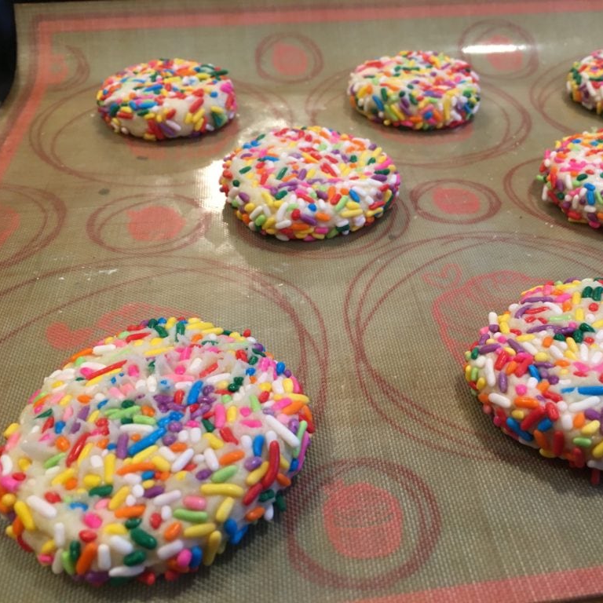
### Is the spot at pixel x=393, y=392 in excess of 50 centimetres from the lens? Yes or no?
no

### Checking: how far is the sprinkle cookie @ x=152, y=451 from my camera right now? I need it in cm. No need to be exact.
That's 17 centimetres.

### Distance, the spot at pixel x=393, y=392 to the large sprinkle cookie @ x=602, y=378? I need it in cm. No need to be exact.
The distance is about 5 centimetres.

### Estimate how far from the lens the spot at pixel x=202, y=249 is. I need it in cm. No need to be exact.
It's about 25 centimetres away.

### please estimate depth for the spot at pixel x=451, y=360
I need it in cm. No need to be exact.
The spot at pixel x=451, y=360 sits about 21 centimetres away.

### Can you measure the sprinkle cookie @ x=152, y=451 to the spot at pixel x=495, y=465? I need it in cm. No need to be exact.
The distance is about 7 centimetres.

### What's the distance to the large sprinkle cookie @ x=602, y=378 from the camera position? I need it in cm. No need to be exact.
Roughly 19 centimetres.

